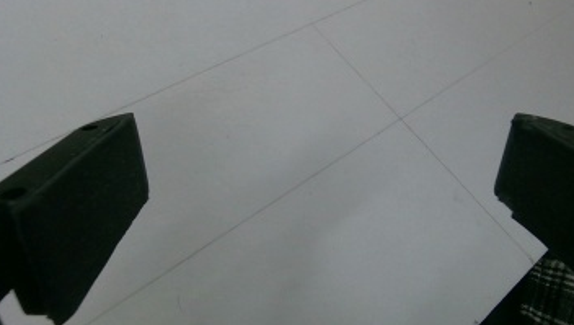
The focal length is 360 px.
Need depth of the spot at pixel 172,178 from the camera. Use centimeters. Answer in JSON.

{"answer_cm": 18.6}

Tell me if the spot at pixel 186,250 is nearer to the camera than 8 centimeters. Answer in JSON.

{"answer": false}

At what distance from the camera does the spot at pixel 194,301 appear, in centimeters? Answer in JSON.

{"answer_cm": 16.2}

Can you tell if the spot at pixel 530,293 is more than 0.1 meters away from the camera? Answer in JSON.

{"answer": true}

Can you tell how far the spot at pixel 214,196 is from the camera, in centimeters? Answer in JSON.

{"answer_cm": 18.5}

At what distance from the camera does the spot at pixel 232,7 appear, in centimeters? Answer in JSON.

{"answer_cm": 24.6}

